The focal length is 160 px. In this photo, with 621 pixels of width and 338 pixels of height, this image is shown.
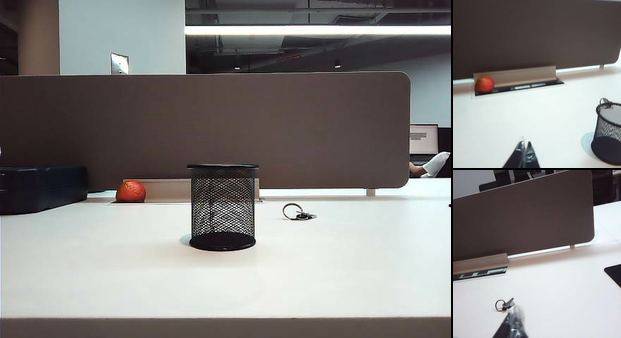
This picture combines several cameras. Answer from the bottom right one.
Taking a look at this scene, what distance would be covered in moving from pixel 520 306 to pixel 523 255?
37.1 cm

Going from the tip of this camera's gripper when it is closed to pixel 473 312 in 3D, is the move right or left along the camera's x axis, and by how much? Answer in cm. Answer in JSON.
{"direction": "left", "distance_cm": 20.0}

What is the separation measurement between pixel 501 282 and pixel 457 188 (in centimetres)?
164.2

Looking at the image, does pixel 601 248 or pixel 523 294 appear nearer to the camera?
pixel 523 294

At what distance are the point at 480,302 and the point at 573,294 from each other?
1.074 ft

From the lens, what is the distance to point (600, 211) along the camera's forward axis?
125.3cm

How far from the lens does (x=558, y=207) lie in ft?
2.265

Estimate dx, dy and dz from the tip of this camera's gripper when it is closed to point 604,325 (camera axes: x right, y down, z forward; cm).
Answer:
(17.9, 13.8, 30.5)

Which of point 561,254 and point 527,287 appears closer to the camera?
point 527,287

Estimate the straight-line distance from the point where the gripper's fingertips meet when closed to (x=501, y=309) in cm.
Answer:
45.8

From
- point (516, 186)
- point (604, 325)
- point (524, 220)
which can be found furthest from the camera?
point (524, 220)

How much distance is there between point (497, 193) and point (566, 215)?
0.312 m

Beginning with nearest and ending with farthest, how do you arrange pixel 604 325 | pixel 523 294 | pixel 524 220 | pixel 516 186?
pixel 604 325
pixel 523 294
pixel 516 186
pixel 524 220

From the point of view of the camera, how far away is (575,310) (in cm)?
45.7

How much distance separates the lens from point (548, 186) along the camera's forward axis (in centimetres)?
64.8

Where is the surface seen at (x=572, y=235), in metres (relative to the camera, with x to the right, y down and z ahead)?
(0.167, -0.084, 0.756)

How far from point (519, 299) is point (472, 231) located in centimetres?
41.8

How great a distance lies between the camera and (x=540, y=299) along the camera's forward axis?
0.524 meters

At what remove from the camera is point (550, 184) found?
2.117 feet

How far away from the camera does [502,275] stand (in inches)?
27.67

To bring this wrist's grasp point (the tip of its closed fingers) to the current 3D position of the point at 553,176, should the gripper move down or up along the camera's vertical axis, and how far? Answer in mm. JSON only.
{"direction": "up", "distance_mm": 340}

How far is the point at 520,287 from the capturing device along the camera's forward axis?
603 millimetres

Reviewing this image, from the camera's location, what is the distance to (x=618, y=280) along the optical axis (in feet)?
1.738

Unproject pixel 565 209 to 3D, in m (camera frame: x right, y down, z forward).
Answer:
(0.124, -0.191, 0.696)

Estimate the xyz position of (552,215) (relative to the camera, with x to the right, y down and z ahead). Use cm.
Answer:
(6.5, -16.9, 70.8)

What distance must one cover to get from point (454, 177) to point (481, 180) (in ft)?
0.977
